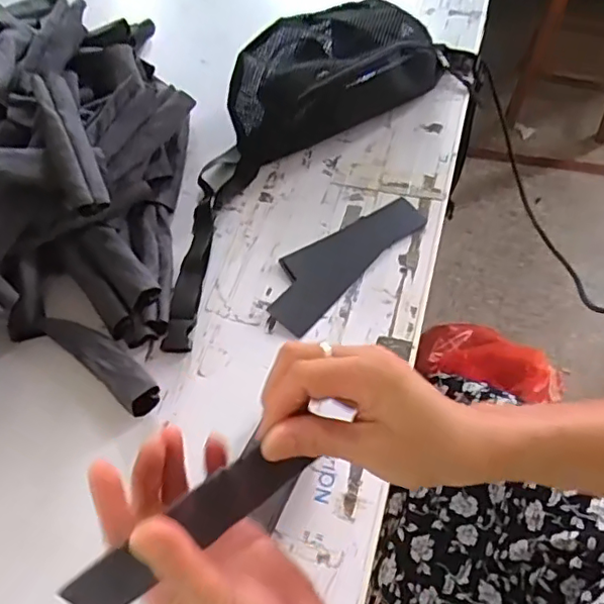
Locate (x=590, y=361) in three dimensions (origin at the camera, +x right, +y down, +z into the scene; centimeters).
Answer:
(67.7, 13.9, 136.5)

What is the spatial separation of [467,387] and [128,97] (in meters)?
0.533

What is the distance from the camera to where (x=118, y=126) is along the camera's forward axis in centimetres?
57.6

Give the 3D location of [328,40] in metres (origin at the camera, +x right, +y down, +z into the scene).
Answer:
(0.030, -0.296, 0.658)

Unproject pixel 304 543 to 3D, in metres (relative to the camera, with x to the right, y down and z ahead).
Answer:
(0.002, 0.191, 0.455)

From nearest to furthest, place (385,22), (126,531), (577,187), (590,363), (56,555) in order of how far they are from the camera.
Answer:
(126,531) → (56,555) → (385,22) → (590,363) → (577,187)

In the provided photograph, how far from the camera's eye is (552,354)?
137.6 cm

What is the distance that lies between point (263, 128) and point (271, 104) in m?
0.028

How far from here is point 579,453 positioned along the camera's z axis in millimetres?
321

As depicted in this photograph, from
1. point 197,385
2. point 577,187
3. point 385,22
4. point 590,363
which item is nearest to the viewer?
point 197,385

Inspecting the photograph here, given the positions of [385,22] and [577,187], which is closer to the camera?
[385,22]

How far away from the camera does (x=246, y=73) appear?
651 mm

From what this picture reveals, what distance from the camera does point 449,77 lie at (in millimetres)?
714

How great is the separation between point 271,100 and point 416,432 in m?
0.476

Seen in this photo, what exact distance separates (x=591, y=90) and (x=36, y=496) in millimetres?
1687

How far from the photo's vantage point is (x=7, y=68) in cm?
57.2

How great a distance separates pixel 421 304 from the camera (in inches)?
22.30

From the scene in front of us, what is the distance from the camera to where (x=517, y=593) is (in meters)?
0.585

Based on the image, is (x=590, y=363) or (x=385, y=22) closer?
(x=385, y=22)

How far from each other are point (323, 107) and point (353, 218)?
148mm

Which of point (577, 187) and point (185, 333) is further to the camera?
point (577, 187)

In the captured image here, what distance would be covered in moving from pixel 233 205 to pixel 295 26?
22.0cm

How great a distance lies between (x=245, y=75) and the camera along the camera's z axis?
65.1cm
